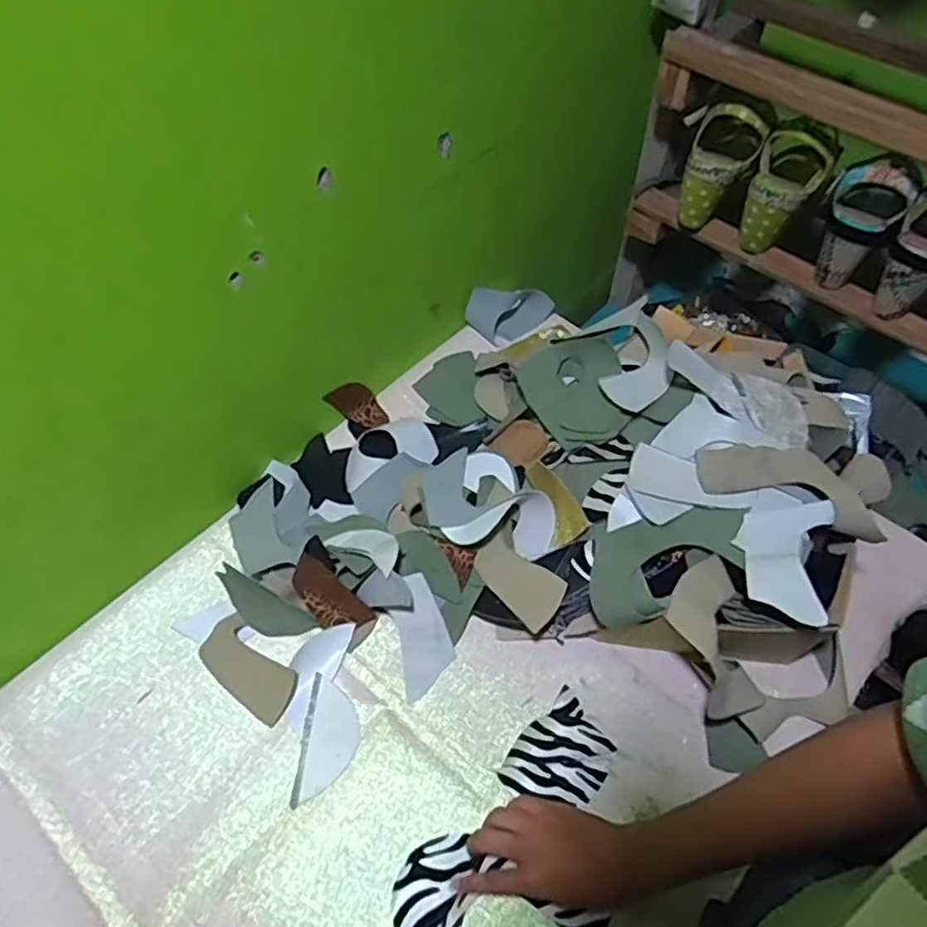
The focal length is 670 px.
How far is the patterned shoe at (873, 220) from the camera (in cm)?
74.2
